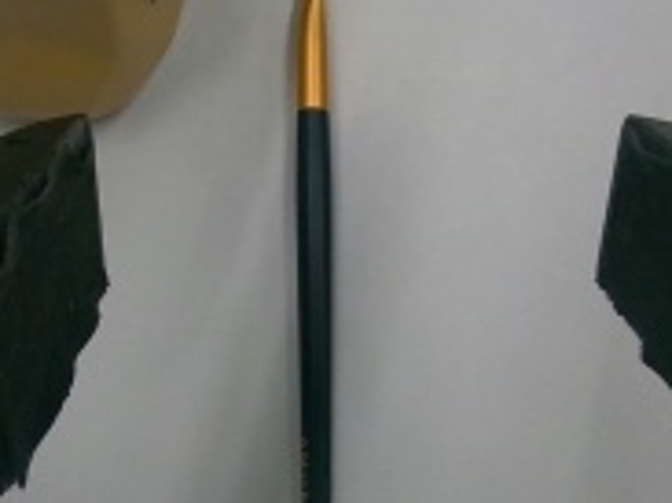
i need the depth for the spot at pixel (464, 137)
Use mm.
The estimated depth of the spot at pixel (464, 137) from the camera is 191 mm.

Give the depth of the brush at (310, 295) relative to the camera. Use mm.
The range from the camera to the brush at (310, 295) is 174 mm.

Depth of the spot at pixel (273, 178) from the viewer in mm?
In camera coordinates, the spot at pixel (273, 178) has a depth of 182 mm.

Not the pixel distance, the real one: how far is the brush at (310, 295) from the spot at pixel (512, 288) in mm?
The brush at (310, 295) and the spot at pixel (512, 288) are 47 mm apart.

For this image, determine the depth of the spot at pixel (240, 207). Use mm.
Looking through the camera, the spot at pixel (240, 207) is about 180 mm away.

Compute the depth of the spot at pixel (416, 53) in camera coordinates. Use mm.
From the look of it, the spot at pixel (416, 53) is 194 mm from the camera.

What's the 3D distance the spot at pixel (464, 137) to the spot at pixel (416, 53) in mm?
The 3D distance between the spot at pixel (464, 137) and the spot at pixel (416, 53) comes to 24 mm.

